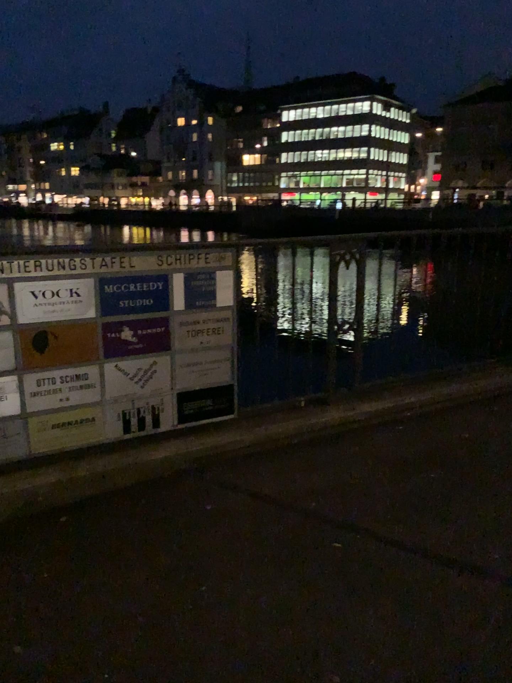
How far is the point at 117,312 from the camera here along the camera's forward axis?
264 centimetres

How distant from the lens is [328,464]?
289 cm

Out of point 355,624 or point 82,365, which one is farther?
point 82,365

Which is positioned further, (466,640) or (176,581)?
(176,581)

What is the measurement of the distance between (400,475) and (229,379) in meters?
0.98

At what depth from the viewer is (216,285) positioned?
112 inches

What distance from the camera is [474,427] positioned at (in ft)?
10.9

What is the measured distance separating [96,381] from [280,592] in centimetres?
128

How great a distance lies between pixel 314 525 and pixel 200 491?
1.94 ft

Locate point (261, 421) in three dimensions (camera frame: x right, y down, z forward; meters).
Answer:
(0.04, 0.49, 3.20)

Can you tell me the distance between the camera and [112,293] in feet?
8.56

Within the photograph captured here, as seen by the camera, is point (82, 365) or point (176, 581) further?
point (82, 365)

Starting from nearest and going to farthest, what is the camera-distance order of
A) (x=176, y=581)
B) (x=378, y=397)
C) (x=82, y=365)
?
(x=176, y=581) < (x=82, y=365) < (x=378, y=397)

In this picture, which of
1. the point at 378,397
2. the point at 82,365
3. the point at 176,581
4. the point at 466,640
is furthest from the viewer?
the point at 378,397

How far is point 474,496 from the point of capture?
255 centimetres

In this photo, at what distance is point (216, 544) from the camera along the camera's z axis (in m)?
2.24

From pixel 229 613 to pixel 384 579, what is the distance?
564 millimetres

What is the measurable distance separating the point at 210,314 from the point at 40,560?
1.33 meters

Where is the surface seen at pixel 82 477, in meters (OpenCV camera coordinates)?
(-0.80, 0.67, 2.64)

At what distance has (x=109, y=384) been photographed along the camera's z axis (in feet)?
8.84

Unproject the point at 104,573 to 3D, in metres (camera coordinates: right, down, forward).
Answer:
(-0.56, 0.89, 2.10)

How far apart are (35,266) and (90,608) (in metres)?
1.38

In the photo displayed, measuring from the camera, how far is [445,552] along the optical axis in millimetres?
2154
